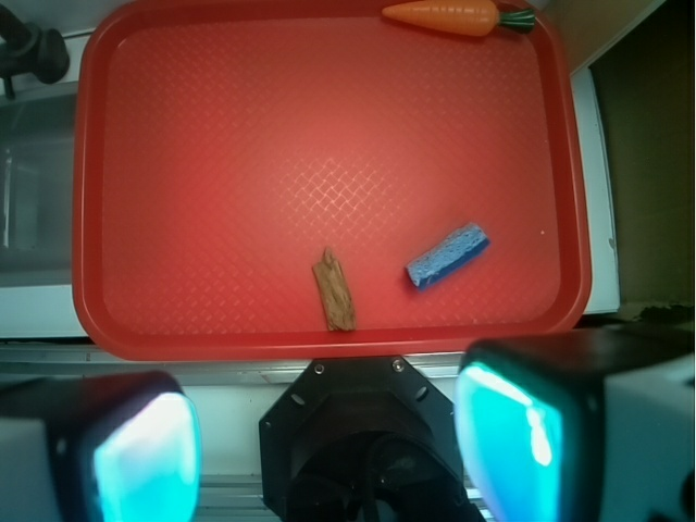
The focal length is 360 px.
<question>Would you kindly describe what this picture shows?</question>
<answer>Seen from above between two gripper fingers, a red tray holds an orange carrot, a small blue block that looks like a sponge, and a rough brown chunk.</answer>
<question>Depth to the blue sponge seen at x=447, y=256, please.</question>
<answer>~0.273 m</answer>
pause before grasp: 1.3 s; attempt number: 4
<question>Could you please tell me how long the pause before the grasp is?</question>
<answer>1.3 s</answer>
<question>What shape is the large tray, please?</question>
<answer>The tray is a rectangle with rounded corners.</answer>
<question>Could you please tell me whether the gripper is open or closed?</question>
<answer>It is open.</answer>
<question>please estimate depth for the red tray seen at x=218, y=109</question>
<answer>~0.293 m</answer>
